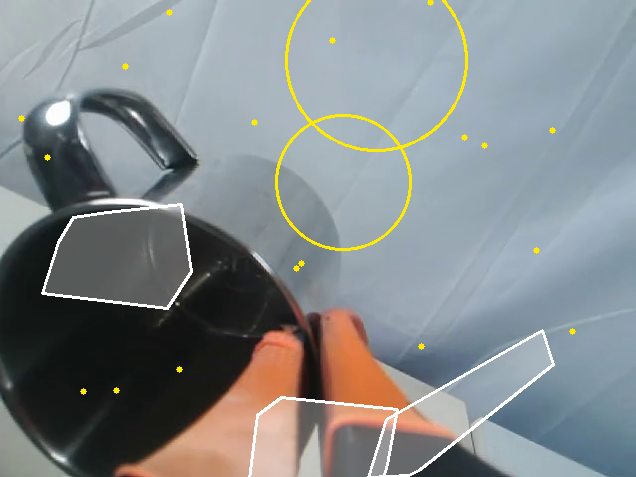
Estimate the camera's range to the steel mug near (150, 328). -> 16.0 cm
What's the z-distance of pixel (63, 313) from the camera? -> 13.7 cm
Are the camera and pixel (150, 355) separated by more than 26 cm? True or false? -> false
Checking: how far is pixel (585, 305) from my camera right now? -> 72.8 cm
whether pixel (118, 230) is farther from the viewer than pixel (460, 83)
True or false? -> false
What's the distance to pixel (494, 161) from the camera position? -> 63.5 cm
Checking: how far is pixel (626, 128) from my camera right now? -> 59.0 cm
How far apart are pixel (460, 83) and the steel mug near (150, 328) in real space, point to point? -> 52.6 cm
